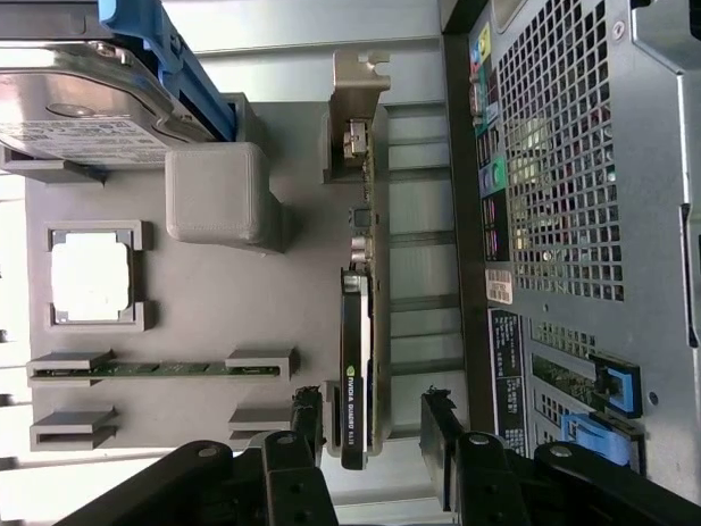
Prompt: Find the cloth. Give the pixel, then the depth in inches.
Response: I'd need a view that shows the cloth, and this one doesn't.

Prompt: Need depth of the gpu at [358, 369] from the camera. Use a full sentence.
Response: From the lens, the gpu at [358, 369] is about 7.7 inches away.

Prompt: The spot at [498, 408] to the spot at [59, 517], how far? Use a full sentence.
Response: The distance of the spot at [498, 408] from the spot at [59, 517] is about 11.2 inches.

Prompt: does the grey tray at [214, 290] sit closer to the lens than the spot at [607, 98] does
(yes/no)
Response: No.

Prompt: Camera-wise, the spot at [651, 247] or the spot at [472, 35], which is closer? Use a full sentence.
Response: The nearer to the camera, of the spot at [651, 247] and the spot at [472, 35], is the spot at [651, 247].

